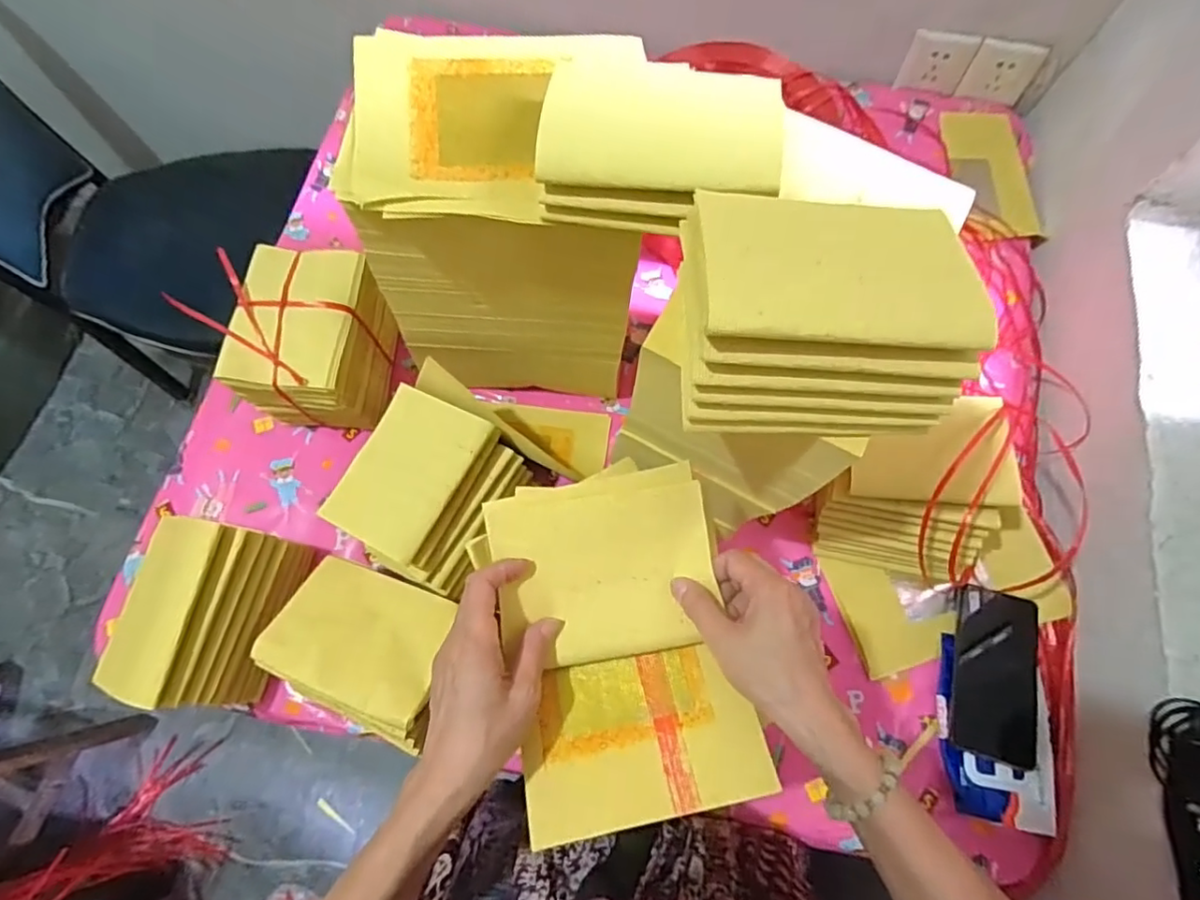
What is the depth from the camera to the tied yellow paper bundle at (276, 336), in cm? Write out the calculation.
Opposite edges: (168, 304), (387, 304)
True size across the line of sight ≈ 24.6 cm
Size in pixels = 387 - 168 = 219 px
Focal length ≈ 600 px
Depth = focal length × true size / size in pixels = 600 × 24.6 / 219 = 67.4 cm
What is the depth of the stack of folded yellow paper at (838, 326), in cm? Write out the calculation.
Opposite edges: (682, 318), (996, 318)
True size across the line of sight ≈ 19.1 cm
Size in pixels = 996 - 682 = 314 px
Depth = focal length × true size / size in pixels = 600 × 19.1 / 314 = 36.5 cm
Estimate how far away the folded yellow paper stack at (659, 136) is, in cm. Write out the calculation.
Opposite edges: (535, 147), (783, 147)
True size across the line of sight ≈ 17.9 cm
Size in pixels = 783 - 535 = 248 px
Depth = focal length × true size / size in pixels = 600 × 17.9 / 248 = 43.3 cm
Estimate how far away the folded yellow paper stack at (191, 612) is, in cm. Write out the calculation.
Opposite edges: (229, 525), (151, 711)
True size across the line of sight ≈ 19.6 cm
Size in pixels = √((229 - 151)² + (711 - 525)²) = 202 px
Depth = focal length × true size / size in pixels = 600 × 19.6 / 202 = 58.2 cm
